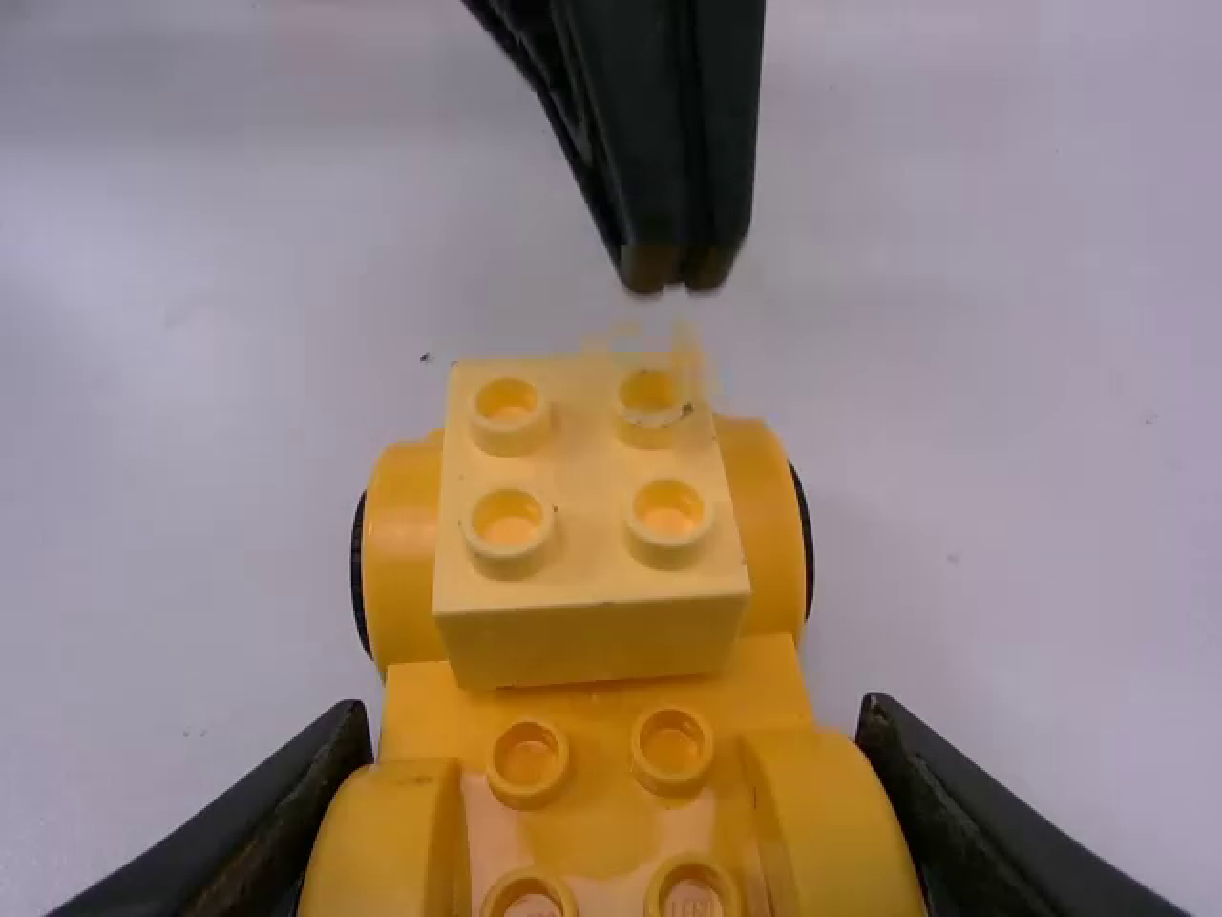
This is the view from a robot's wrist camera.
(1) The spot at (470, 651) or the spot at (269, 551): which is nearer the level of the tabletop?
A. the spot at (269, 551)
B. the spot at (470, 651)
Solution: A
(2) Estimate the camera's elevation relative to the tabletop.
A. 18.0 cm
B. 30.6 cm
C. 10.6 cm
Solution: C
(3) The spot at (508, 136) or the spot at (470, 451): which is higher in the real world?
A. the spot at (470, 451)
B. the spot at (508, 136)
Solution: A
